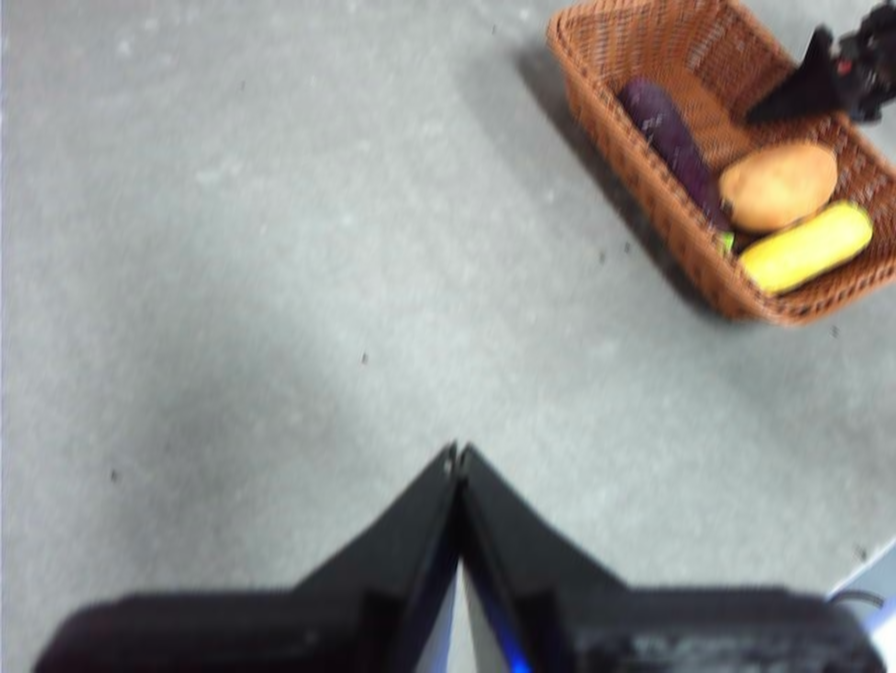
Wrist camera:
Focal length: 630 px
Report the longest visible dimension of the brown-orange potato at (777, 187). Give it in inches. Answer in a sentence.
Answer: The longest measurement of the brown-orange potato at (777, 187) is around 3.2in.
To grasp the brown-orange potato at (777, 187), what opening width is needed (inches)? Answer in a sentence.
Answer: The brown-orange potato at (777, 187) has a width of 2.3in.
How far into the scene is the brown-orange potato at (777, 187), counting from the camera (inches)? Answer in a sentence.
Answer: Looking through the camera, the brown-orange potato at (777, 187) is about 17.0in away.
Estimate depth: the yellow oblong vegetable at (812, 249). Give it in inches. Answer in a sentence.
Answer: The range from the camera to the yellow oblong vegetable at (812, 249) is 16.6in.
